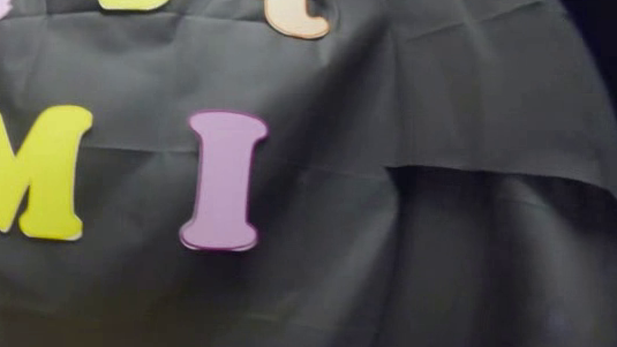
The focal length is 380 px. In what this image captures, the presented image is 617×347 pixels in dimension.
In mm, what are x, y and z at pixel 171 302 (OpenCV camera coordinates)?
(-296, 316, 745)

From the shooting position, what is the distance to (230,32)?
35.13 inches

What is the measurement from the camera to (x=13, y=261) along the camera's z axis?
633 millimetres

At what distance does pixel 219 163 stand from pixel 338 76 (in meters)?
0.415

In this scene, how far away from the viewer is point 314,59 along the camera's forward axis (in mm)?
936

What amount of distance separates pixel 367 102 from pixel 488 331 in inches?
27.43

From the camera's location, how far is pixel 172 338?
73.6 cm

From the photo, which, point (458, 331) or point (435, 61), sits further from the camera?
point (435, 61)

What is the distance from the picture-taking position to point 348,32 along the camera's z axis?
1016 mm

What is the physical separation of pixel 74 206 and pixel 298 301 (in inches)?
22.80

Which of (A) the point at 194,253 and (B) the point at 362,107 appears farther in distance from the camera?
(B) the point at 362,107

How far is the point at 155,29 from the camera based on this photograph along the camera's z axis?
830mm

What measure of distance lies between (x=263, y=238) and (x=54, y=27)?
2.625 ft

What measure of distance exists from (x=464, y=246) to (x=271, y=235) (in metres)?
0.454

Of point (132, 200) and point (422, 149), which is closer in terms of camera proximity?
point (132, 200)

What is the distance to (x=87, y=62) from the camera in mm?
767

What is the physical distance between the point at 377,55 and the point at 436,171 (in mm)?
420

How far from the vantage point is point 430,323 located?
2.729 feet

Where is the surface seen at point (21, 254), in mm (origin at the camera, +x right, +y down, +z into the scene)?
(-623, 166, 645)

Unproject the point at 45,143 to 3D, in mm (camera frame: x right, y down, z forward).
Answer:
(-557, -115, 701)

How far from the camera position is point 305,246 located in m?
0.886
